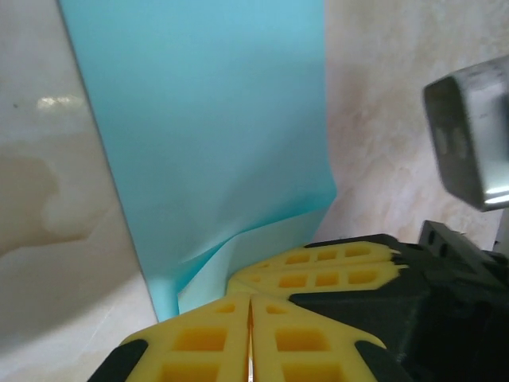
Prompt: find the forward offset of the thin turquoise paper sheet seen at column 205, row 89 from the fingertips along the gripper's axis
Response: Around 3.4 centimetres

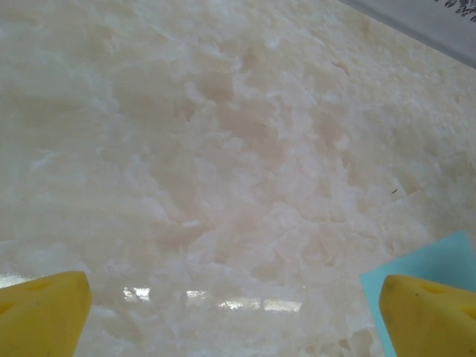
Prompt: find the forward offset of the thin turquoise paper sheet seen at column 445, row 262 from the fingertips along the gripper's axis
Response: Around 19.6 centimetres

